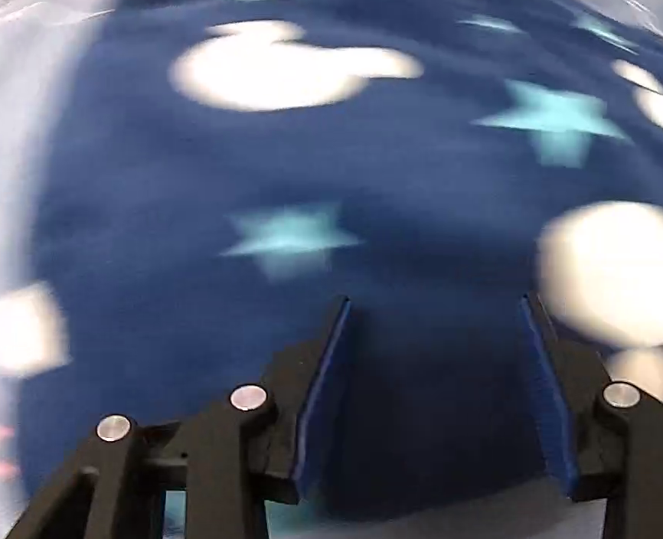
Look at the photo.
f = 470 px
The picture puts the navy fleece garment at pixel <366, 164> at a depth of 14.5 centimetres.
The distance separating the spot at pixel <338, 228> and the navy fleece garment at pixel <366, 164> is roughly 2.6 centimetres.
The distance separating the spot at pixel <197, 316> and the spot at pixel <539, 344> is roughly 8.3 centimetres.
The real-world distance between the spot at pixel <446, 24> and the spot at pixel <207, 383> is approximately 20.1 centimetres.
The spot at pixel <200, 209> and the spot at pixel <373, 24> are 13.3 centimetres apart.
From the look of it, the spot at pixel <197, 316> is 12.0 centimetres from the camera.
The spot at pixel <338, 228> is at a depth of 13.3 centimetres.
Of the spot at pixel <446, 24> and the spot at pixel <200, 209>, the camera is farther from the spot at pixel <446, 24>.
